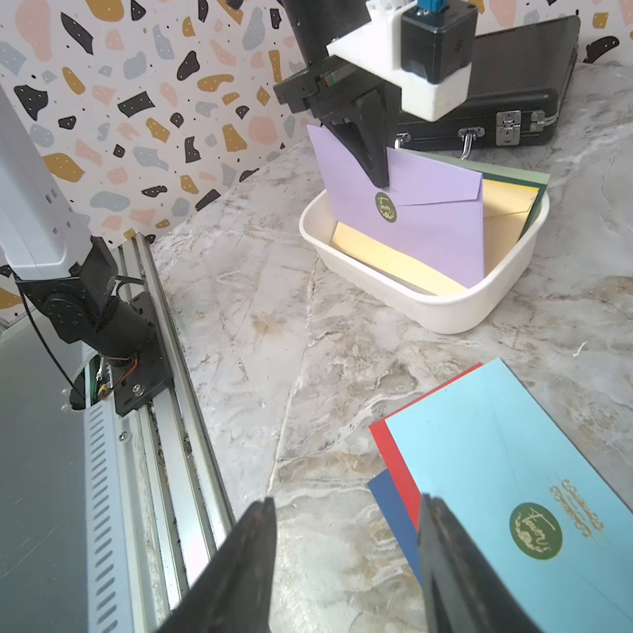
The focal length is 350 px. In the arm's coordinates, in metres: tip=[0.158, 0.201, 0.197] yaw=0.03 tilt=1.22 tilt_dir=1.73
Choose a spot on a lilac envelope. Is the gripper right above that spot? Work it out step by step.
Lilac envelope: at (437, 229)
Where the gripper would land: (440, 597)
Gap right in the picture ≈ 0.046 m
Gap up in the picture ≈ 0.234 m
Picture right, in the arm's axes = (cos(yaw), sin(yaw)) = (cos(0.03), sin(0.03)) = (1.000, 0.030)
Picture up, in the arm's axes = (-sin(yaw), cos(yaw)) = (-0.030, 1.000)
Move = gap right × picture right + gap up × picture up = 0.046 × (1.000, 0.030) + 0.234 × (-0.030, 1.000) = (0.039, 0.235) m
New position = tip + move = (0.158, 0.201) + (0.039, 0.235) = (0.197, 0.436) m
Length of the move = √(0.039² + 0.235²) = 0.238 m
Lined up (within 0.02 m)? 0.238 ≥ 0.02, so no
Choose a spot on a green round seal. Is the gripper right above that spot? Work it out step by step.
Green round seal: at (535, 528)
Where the gripper would land: (440, 597)
Gap right in the picture ≈ 0.066 m
Gap up in the picture ≈ 0.032 m
Picture right, in the arm's axes = (cos(yaw), sin(yaw)) = (cos(0.03), sin(0.03)) = (1.000, 0.030)
Picture up, in the arm's axes = (-sin(yaw), cos(yaw)) = (-0.030, 1.000)
Move = gap right × picture right + gap up × picture up = 0.066 × (1.000, 0.030) + 0.032 × (-0.030, 1.000) = (0.065, 0.034) m
New position = tip + move = (0.158, 0.201) + (0.065, 0.034) = (0.223, 0.235) m
Length of the move = √(0.065² + 0.034²) = 0.073 m
Lined up (within 0.02 m)? 0.073 ≥ 0.02, so no
